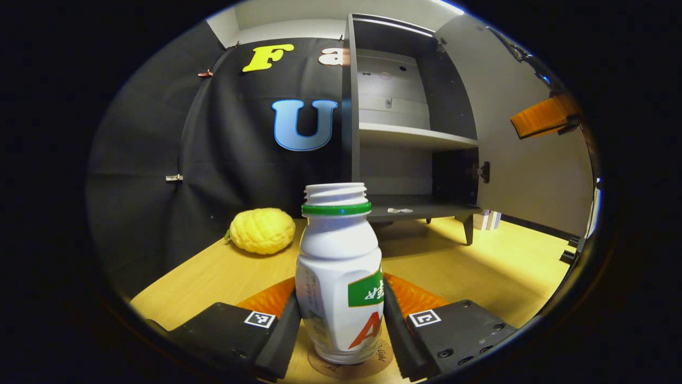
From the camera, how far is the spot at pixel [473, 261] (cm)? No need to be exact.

It's 33 centimetres away.

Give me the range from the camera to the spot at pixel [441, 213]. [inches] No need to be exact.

About 15 inches.

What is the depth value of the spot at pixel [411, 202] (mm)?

482 millimetres or so.

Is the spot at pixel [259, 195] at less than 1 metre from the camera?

Yes.

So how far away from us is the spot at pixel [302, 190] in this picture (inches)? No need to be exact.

It's about 31 inches away.

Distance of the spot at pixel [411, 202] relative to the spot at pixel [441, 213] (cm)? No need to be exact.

They're about 12 centimetres apart.

